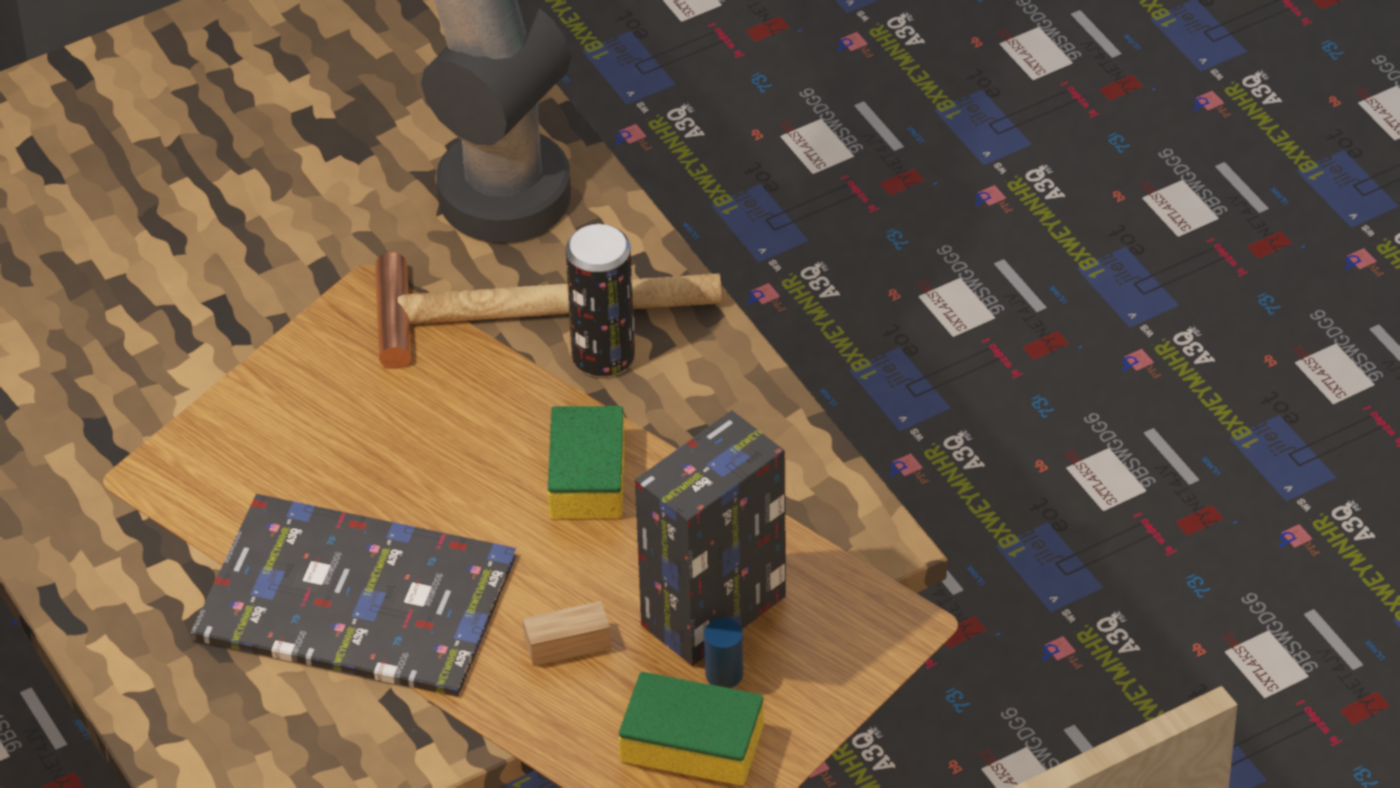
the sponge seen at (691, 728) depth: 360 centimetres
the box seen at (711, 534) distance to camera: 359 centimetres
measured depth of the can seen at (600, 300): 382 centimetres
